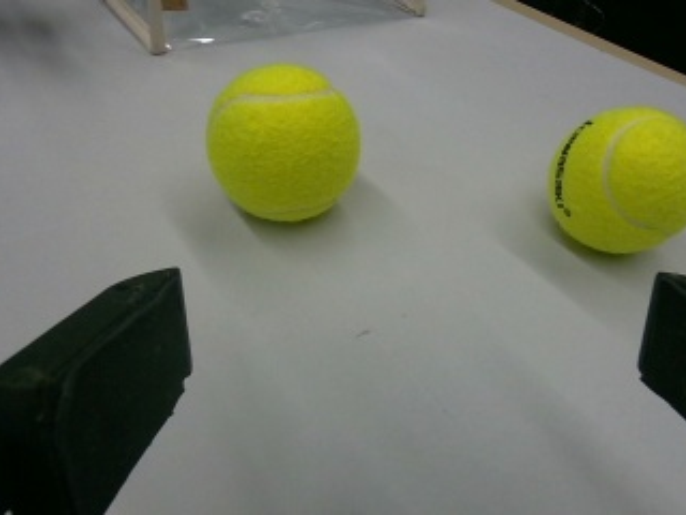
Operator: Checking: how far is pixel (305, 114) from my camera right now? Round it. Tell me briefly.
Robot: Its depth is about 18 cm.
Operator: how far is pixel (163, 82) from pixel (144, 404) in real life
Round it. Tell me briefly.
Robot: Best guess: 28 cm.
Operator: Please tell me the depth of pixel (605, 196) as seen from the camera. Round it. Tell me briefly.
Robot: It's about 19 cm away.
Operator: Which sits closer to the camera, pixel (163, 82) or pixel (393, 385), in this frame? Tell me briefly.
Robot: Going with pixel (393, 385).
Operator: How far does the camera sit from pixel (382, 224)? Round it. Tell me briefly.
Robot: I'd say 23 cm.
